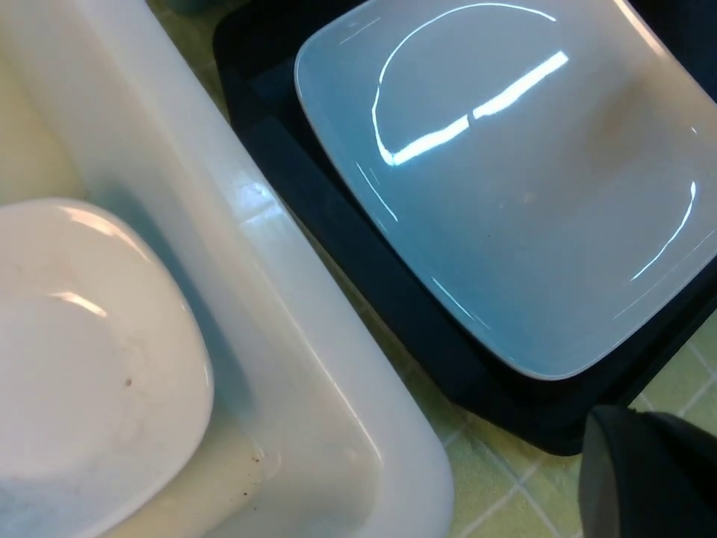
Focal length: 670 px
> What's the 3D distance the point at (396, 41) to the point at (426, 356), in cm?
19 cm.
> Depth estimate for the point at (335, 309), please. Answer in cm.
20 cm.
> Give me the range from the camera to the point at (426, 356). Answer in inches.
13 in.
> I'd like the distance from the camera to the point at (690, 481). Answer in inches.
3 in.
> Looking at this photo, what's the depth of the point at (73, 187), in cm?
34 cm.
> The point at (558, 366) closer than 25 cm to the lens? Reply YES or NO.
NO.
